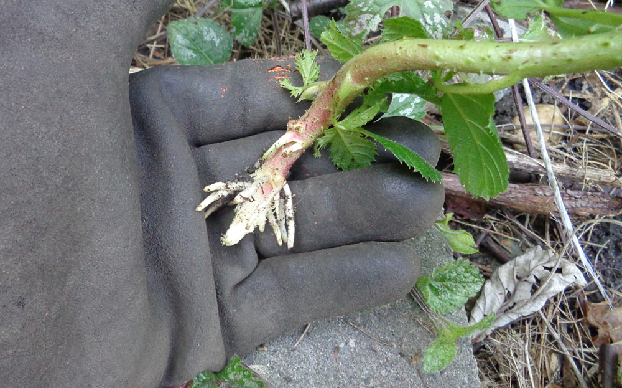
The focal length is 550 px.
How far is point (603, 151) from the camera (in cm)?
24.8
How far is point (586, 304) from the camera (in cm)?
22.5
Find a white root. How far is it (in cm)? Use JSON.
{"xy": [254, 207], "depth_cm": 18.5}
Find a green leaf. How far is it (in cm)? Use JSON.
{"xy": [476, 144], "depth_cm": 15.7}
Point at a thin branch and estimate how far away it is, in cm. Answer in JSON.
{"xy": [555, 185], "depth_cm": 21.4}
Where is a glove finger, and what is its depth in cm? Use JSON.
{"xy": [308, 164], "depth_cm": 19.7}
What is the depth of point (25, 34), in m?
0.146
